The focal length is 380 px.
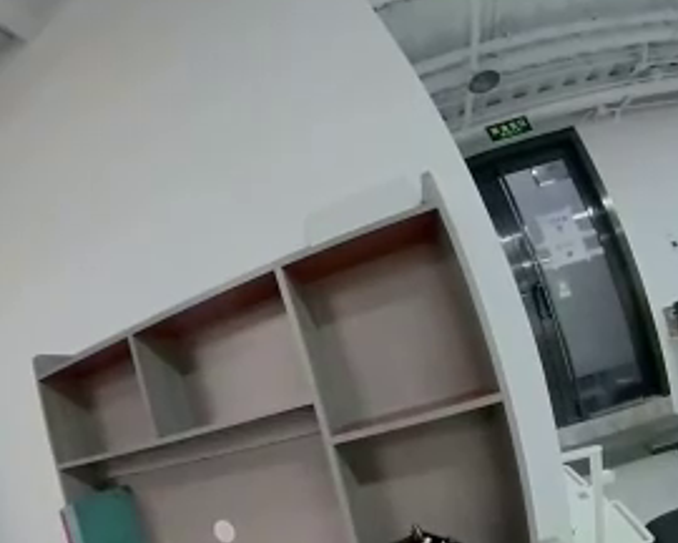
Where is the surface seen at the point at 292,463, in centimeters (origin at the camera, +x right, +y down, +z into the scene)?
(-7.4, 34.4, 62.6)

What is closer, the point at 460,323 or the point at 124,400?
the point at 460,323

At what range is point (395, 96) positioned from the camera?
2.573ft

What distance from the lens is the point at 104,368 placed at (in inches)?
28.81

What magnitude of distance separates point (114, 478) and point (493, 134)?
3119mm

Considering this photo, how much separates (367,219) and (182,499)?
0.669 meters

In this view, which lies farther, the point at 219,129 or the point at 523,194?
the point at 523,194

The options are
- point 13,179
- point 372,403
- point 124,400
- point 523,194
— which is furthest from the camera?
point 523,194

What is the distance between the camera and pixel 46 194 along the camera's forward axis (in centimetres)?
95.8

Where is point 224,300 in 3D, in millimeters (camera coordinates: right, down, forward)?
(-195, 44, 644)

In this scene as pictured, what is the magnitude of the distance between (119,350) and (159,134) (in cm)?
54.5

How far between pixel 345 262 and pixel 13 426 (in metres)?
1.064

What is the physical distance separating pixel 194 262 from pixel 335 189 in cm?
31.9

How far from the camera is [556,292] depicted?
3.058 m

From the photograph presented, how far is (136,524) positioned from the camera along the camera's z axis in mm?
635

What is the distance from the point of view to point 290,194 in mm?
772

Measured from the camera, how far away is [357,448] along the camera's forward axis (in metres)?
0.615

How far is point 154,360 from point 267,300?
0.245m

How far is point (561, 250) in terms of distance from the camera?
312.6 centimetres

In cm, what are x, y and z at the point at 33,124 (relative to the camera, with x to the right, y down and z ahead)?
(-96.3, -57.9, 106.5)

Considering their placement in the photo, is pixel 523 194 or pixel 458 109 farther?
pixel 523 194

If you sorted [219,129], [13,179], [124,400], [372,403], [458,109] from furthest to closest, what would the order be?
[458,109] > [13,179] > [219,129] > [124,400] > [372,403]

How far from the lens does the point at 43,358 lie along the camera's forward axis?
0.687 m
